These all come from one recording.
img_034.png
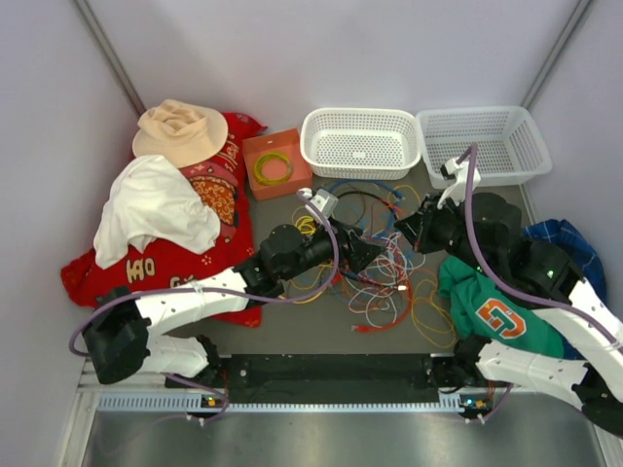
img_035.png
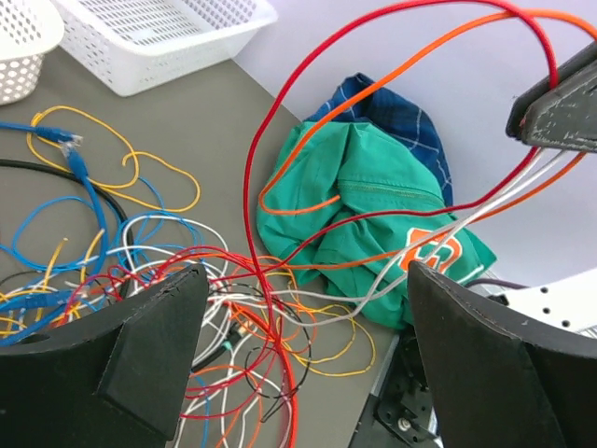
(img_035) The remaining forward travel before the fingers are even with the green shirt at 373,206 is 22 centimeters.
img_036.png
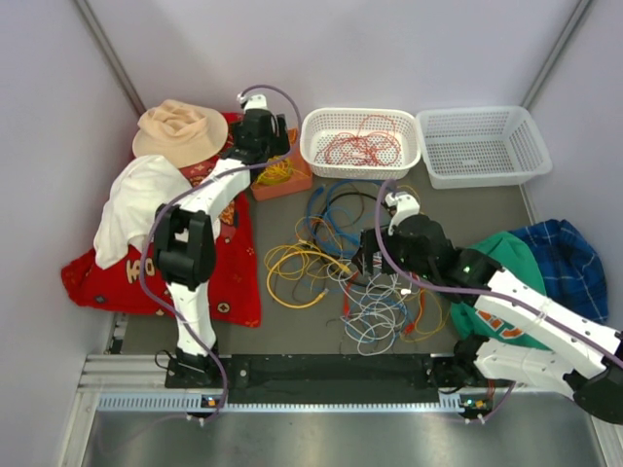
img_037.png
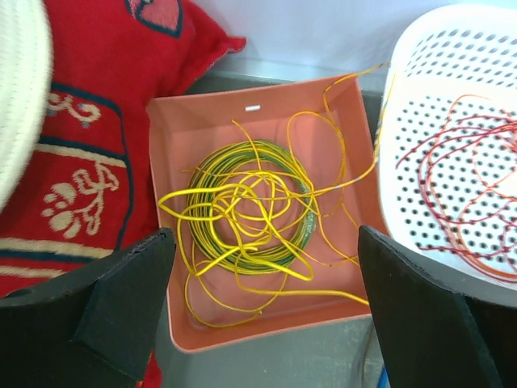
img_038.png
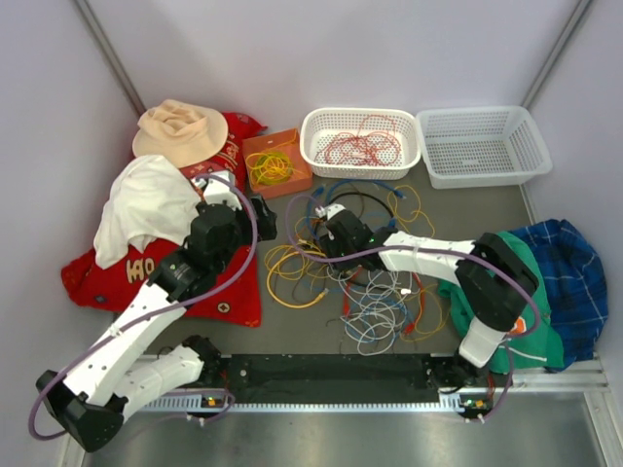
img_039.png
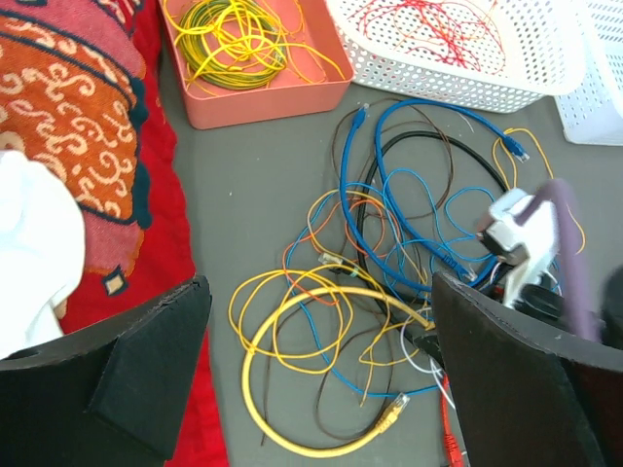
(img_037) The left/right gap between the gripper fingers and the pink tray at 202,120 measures 6 centimeters left.
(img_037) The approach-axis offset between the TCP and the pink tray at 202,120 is 17 centimeters.
